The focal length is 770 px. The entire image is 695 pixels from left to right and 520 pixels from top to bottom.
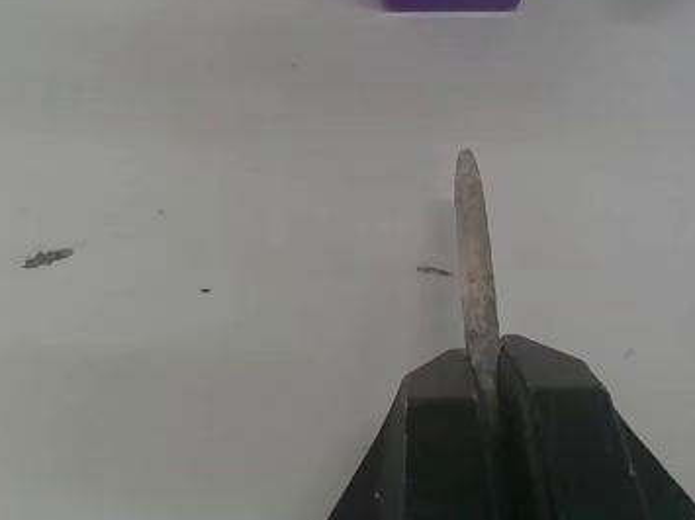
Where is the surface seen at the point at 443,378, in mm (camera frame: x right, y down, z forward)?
(11, 13, 86)

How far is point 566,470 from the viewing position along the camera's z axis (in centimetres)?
6.6

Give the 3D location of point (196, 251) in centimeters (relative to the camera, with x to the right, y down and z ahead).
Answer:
(-2.4, -0.1, 12.6)

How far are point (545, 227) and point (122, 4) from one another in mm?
93

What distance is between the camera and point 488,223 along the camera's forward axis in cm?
12.5

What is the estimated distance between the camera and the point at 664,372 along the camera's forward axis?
113 mm

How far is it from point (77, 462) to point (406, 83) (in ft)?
0.281

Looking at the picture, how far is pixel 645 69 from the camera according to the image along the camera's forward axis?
147 mm

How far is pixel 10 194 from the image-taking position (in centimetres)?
13.2

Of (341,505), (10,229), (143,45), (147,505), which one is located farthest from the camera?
(143,45)

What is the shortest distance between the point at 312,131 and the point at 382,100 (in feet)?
0.048

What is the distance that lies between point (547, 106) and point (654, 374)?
5.5 centimetres

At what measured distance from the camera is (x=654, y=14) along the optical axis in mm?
156

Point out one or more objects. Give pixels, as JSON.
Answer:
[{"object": "lace", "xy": [470, 268]}]

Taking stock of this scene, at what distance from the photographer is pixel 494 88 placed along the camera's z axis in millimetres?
144

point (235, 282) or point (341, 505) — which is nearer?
point (341, 505)

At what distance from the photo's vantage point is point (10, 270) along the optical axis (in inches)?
4.90

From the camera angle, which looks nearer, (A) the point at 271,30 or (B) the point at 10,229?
(B) the point at 10,229
